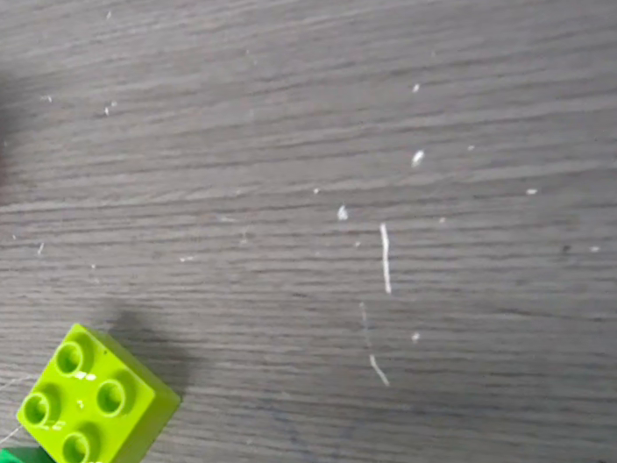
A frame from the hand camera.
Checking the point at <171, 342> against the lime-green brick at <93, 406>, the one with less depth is the lime-green brick at <93, 406>.
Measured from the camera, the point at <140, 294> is 17 centimetres away.
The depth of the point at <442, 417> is 15 centimetres.
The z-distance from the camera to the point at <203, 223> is 17 centimetres.
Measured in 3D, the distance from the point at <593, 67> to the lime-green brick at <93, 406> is 14 centimetres.
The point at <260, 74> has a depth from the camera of 18 centimetres.
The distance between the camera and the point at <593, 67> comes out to 16 centimetres.
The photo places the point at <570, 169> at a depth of 16 centimetres.
